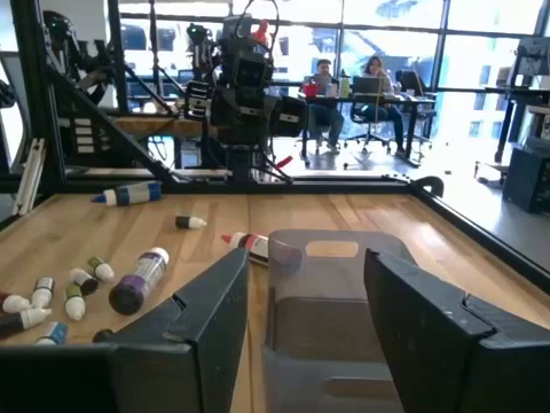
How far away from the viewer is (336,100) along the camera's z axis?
13.469 feet

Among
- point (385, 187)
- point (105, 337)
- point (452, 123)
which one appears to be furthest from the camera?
point (452, 123)

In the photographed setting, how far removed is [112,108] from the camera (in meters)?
1.82

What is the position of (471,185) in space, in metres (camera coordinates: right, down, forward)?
(2.074, -0.225, 3.890)

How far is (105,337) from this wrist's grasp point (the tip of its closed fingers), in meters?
0.29

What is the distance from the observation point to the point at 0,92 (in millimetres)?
827

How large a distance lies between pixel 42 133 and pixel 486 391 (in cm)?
79.4

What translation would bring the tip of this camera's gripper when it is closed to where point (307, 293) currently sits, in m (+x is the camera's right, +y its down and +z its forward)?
(0.026, 0.082, 0.324)

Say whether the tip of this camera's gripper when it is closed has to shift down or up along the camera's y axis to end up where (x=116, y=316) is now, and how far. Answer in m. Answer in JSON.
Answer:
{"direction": "down", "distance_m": 0.093}

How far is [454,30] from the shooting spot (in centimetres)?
408.9

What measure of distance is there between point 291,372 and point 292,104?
44.3cm

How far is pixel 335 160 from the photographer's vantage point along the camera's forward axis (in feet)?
13.73

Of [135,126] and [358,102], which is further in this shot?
[358,102]

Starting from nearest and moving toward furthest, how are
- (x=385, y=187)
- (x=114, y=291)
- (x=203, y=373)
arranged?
(x=203, y=373) < (x=114, y=291) < (x=385, y=187)

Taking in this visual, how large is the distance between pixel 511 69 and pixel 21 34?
4.35 metres

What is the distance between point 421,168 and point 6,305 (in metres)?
4.22

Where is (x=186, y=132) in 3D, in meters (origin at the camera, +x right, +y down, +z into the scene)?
(-0.396, -0.331, 1.671)

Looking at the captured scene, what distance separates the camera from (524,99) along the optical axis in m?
3.59

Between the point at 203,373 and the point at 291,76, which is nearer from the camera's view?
the point at 203,373

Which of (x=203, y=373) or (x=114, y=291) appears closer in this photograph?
(x=203, y=373)

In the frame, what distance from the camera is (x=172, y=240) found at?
1.817 feet

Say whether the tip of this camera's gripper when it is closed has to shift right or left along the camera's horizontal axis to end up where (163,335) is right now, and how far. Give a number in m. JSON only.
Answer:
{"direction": "left", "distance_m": 0.030}

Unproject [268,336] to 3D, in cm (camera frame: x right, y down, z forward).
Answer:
(-0.6, 12.5, 36.1)

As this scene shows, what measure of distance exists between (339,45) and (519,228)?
2.57 metres

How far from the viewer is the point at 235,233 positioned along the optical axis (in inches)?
22.94

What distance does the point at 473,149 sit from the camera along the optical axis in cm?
439.1

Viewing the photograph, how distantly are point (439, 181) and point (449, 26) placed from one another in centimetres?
413.4
